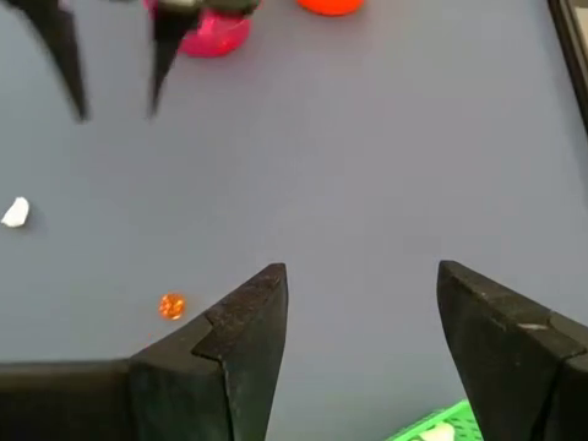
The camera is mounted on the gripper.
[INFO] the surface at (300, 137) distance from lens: 42.9cm
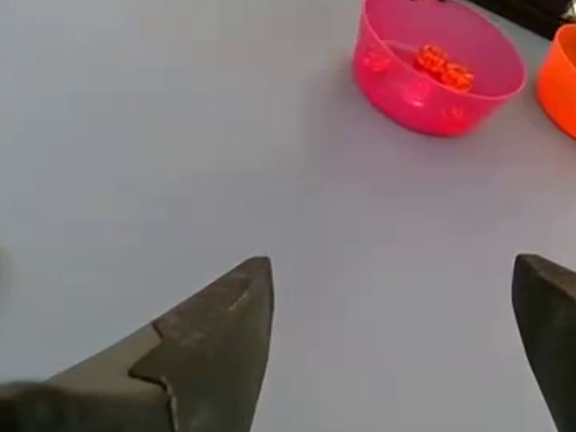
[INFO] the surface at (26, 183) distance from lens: 23.3cm
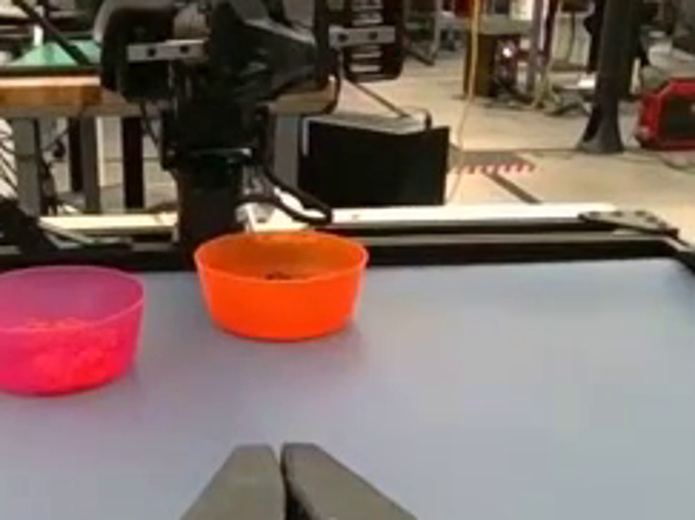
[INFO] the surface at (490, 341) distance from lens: 61.4cm
